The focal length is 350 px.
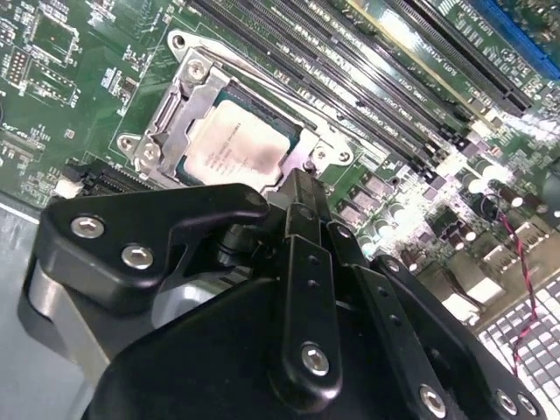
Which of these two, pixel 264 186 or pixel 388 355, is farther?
pixel 264 186

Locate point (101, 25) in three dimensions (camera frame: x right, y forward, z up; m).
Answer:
(-0.077, 0.149, 0.079)

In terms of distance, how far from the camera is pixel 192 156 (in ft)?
0.559

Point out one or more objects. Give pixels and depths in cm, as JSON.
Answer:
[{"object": "cpu", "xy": [235, 145], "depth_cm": 16.8}]

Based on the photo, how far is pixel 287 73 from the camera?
0.158 metres

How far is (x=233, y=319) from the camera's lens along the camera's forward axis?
72mm

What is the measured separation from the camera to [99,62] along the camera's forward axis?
0.156 metres

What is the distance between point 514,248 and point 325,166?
4.71 inches

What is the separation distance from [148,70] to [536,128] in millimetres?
195

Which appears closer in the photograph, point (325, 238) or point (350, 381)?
point (350, 381)

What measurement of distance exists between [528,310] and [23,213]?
0.275 m

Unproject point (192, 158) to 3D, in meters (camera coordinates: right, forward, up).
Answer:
(-0.043, 0.171, 0.024)

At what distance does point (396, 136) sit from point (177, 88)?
0.356 feet

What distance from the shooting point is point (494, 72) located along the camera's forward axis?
15.3 centimetres

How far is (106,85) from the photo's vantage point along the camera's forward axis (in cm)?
16.1

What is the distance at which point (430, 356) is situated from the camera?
3.74 inches

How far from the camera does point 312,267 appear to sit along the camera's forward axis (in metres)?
0.090

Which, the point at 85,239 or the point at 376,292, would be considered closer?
the point at 85,239
